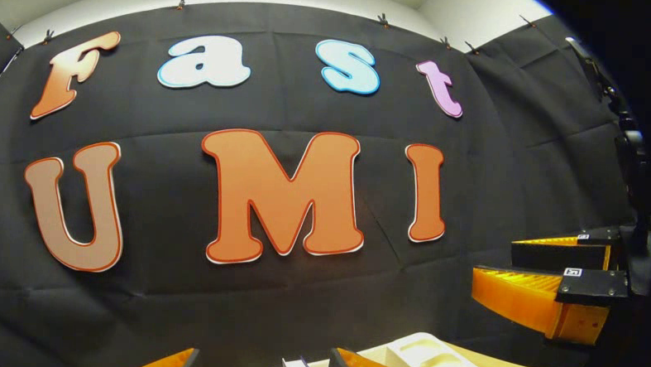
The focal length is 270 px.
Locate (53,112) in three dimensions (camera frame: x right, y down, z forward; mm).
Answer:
(-657, -274, 387)

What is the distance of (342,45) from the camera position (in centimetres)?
72.5

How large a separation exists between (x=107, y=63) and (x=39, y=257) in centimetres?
61.3

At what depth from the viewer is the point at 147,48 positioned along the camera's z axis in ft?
1.664

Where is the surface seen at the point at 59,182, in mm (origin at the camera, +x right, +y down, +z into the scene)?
(-587, -44, 376)

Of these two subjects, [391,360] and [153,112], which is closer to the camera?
[391,360]

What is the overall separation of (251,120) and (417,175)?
461mm

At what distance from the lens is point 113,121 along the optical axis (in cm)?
45.0

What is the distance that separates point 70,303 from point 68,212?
0.884 ft

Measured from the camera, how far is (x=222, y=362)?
473 mm

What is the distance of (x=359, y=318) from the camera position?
0.609 m

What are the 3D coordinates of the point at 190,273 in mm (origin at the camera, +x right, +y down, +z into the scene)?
(-282, 212, 473)

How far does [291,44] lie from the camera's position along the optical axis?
0.657 meters

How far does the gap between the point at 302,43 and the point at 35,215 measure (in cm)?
88.3

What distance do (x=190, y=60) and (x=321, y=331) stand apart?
85.2 centimetres

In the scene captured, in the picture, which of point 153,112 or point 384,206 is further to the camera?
point 384,206

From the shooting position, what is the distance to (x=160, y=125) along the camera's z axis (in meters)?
0.489

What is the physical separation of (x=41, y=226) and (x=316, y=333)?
30.35 inches

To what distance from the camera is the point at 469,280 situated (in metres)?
0.740

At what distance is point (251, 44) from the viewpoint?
0.616 m

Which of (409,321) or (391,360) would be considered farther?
(409,321)
